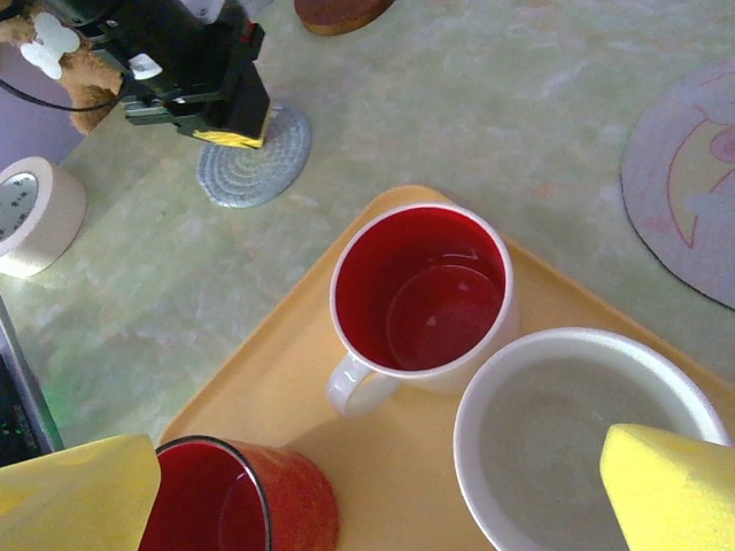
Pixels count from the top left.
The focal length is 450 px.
Question: Would denying that the tape roll seen at 41,232 is to the right of the plain white cup seen at 540,408 be a mistake?
Answer: no

Question: Seen from the reverse side of a transparent slide of this photo, which side of the red cup seen at 231,496 is the tape roll seen at 41,232 on: left or right?
Answer: right

Question: The blue-grey woven coaster seen at 238,177 sits toward which compass direction, east or west, if this photo was taken with the camera level and looking south?
Answer: east

Question: With y measured downward from the top of the image, whose center has the lower y number, the plain white cup seen at 540,408 or the tape roll seen at 41,232?
Answer: the tape roll

Question: Counting pixel rows from the top of the image, which of the tape roll seen at 41,232 or the red cup seen at 231,496 has the lower row index?
Answer: the tape roll

Question: Gripper shoves the plain white cup seen at 540,408 sideways, camera view: which way does it go, right or left?
Answer: right

